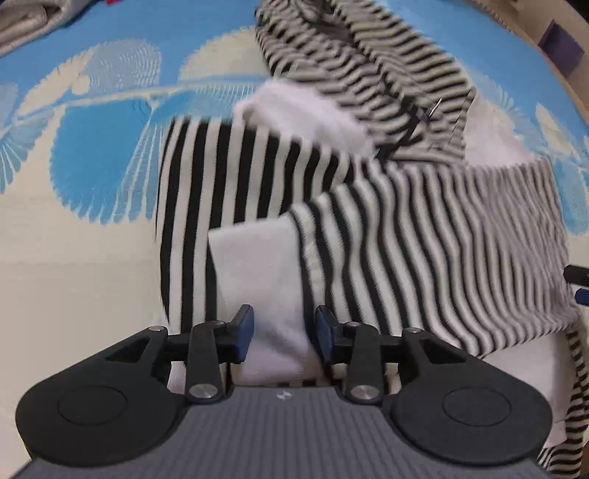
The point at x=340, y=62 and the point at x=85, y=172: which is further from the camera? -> The point at x=340, y=62
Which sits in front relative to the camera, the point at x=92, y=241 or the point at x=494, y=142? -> The point at x=92, y=241
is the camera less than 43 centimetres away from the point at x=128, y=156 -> Yes
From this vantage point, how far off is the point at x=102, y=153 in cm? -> Approximately 21.4 centimetres
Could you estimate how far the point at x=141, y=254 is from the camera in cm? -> Approximately 19.2 centimetres
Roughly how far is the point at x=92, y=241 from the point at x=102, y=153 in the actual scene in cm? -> Approximately 9.2 centimetres
